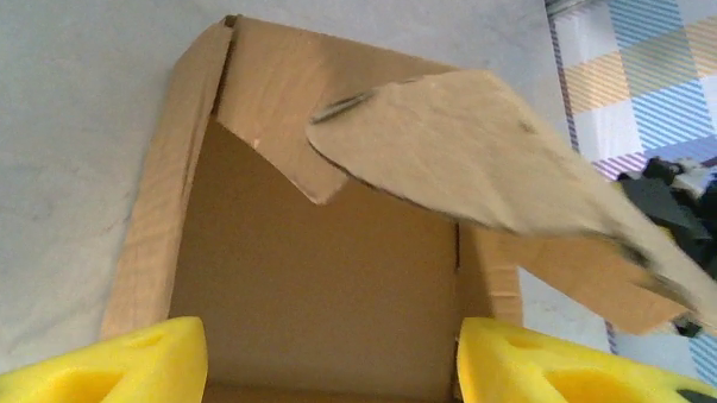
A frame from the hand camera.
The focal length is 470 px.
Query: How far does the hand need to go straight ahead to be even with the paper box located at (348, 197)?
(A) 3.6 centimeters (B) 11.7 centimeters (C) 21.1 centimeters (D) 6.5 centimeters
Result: C
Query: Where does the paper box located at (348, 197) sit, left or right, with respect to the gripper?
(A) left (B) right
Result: B
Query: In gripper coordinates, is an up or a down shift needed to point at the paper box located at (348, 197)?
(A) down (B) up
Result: A
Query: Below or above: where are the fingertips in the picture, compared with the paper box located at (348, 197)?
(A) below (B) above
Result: A
